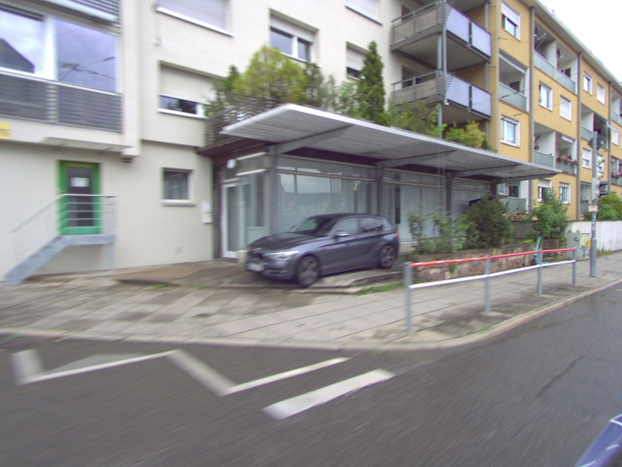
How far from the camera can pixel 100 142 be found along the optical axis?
9877 millimetres

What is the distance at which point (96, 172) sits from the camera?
34.1 feet

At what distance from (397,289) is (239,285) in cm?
339

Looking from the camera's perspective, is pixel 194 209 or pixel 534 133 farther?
pixel 534 133

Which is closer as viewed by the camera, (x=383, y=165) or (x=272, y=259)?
(x=272, y=259)

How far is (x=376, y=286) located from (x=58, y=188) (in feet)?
27.0

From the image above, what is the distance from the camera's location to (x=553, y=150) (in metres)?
25.4

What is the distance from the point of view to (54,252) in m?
8.80

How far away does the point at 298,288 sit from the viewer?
26.9ft

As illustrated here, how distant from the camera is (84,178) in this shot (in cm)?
1026

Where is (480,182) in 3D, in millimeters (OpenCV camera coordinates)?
(8003, -2309, 18400)

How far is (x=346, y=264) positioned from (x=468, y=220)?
4.56 meters

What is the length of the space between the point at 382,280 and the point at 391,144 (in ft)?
12.2

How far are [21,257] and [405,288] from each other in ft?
29.3

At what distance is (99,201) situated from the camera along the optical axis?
10.5m

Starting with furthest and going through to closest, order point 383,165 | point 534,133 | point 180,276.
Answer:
1. point 534,133
2. point 383,165
3. point 180,276

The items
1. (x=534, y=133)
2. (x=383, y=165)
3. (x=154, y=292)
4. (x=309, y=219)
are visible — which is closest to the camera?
(x=154, y=292)

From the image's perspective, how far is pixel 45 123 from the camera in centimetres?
912

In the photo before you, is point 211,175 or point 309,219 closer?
point 309,219

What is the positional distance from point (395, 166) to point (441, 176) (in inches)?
132

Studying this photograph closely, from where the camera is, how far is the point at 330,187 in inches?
471

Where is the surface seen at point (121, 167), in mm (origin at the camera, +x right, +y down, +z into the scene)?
(-5129, -1728, 10542)

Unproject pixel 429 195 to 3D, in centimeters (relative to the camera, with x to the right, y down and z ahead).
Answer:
(469, -146, 1552)
